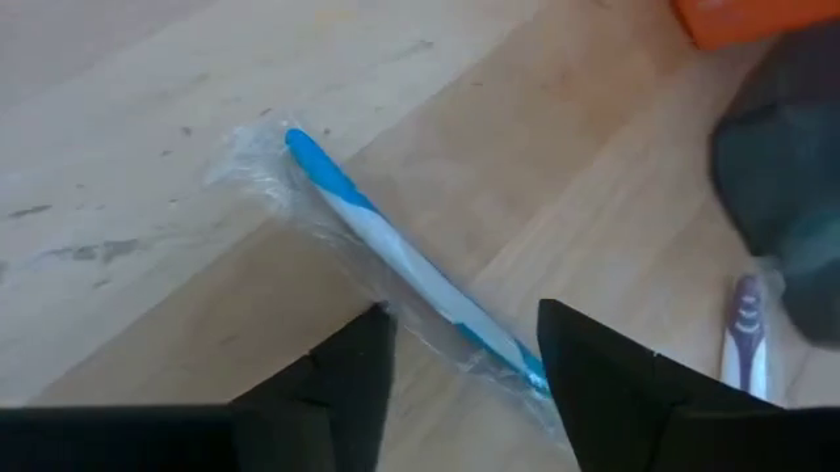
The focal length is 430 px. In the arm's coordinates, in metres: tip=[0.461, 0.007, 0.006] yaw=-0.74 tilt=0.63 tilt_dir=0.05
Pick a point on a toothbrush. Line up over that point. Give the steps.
Toothbrush: at (456, 307)
Where the gripper would land: (461, 314)
Gap right in the image ≈ -0.002 m
Gap up in the image ≈ 0.002 m
Image right, in the arm's axes = (cos(yaw), sin(yaw)) = (cos(-0.74), sin(-0.74)) = (0.738, -0.674)
Image up, in the arm's axes = (-sin(yaw), cos(yaw)) = (0.674, 0.738)
Move = gap right * image right + gap up * image up = -0.002 * (0.738, -0.674) + 0.002 * (0.674, 0.738) = (0.000, 0.003) m
Goal = tip + move = (0.461, 0.007) + (0.000, 0.003) = (0.461, 0.010) m
Distance to move = sqrt(0.000^2 + 0.003^2) = 0.003 m
Lined up already (within 0.02 m)? 0.003 < 0.02, so yes
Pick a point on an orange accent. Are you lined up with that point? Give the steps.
Orange accent: at (725, 21)
Where the gripper would land: (461, 314)
Gap right in the image ≈ 0.099 m
Gap up in the image ≈ 0.099 m
Image right, in the arm's axes = (cos(yaw), sin(yaw)) = (cos(-0.74), sin(-0.74)) = (0.738, -0.674)
Image up, in the arm's axes = (-sin(yaw), cos(yaw)) = (0.674, 0.738)
Move = gap right * image right + gap up * image up = 0.099 * (0.738, -0.674) + 0.099 * (0.674, 0.738) = (0.140, 0.006) m
Goal = tip + move = (0.461, 0.007) + (0.140, 0.006) = (0.601, 0.013) m
Distance to move = sqrt(0.140^2 + 0.006^2) = 0.140 m
Lined up (within 0.02 m)? 0.140 >= 0.02, so no
